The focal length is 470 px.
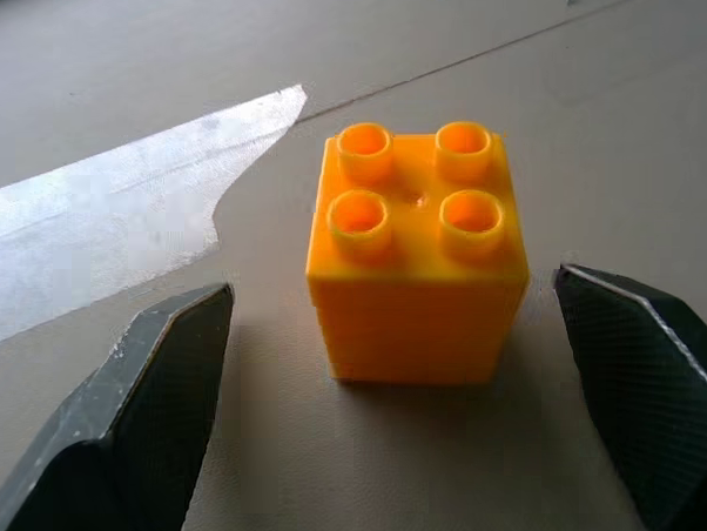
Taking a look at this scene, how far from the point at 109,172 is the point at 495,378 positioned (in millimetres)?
133

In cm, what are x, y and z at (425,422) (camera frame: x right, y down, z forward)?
(1.4, 3.1, 9.1)

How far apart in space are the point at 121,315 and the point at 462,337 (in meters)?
0.08

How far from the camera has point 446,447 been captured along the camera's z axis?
0.09 m

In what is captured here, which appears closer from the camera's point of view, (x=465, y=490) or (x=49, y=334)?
(x=465, y=490)

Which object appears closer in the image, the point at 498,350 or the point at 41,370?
the point at 498,350

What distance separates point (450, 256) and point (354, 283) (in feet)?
0.05

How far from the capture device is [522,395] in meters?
0.09

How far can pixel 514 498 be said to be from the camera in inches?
3.19

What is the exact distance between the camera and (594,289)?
83 mm

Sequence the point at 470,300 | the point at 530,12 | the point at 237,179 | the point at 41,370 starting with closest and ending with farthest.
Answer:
the point at 470,300 → the point at 41,370 → the point at 237,179 → the point at 530,12

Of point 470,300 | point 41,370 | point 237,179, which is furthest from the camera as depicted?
point 237,179

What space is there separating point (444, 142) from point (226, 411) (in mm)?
68

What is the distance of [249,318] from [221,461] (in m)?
0.03

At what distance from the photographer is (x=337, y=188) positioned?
81 millimetres

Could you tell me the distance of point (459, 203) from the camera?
7.0 centimetres

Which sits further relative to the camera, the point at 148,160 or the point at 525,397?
the point at 148,160

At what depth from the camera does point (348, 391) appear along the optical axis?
9.6 centimetres

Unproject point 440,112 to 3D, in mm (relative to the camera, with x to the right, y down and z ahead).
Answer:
(29, -50, 152)

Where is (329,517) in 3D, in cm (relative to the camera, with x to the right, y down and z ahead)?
(-0.4, 4.5, 8.2)

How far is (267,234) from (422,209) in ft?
0.20

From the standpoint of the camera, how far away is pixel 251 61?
0.18 meters

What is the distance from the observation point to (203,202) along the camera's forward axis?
0.450ft
